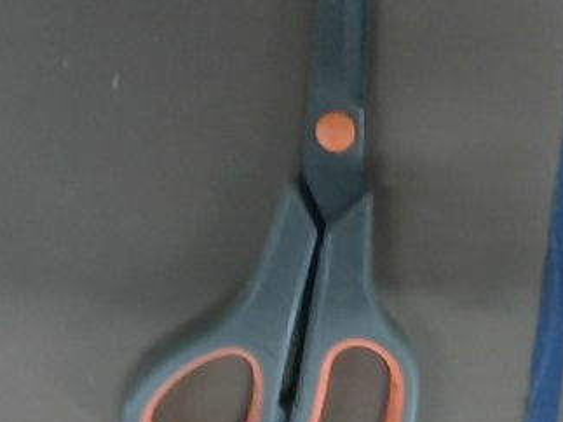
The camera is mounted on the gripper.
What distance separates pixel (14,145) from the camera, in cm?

I'd say 22cm.

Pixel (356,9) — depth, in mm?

Pixel (356,9) sits about 203mm away.

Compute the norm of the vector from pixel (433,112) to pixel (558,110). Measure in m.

Approximately 0.03m.

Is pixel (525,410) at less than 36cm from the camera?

yes

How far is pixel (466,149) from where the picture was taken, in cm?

Pixel (466,149) sits about 21cm away.

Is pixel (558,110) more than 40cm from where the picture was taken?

no

